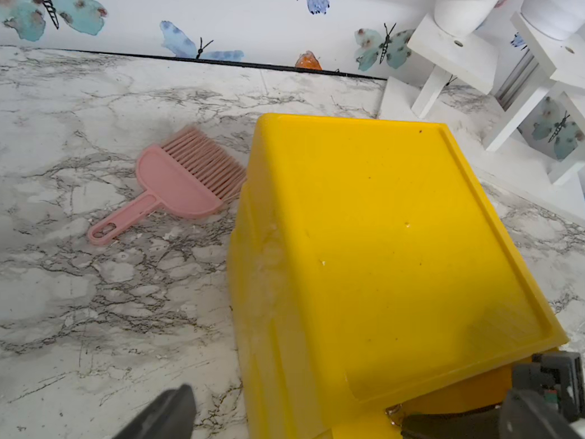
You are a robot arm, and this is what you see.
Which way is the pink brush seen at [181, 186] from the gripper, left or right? left
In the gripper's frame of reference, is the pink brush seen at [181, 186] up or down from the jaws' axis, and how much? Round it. down by 12 cm
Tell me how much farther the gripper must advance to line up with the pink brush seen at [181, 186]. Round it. roughly 35 cm
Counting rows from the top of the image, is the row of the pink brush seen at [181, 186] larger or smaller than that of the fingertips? smaller
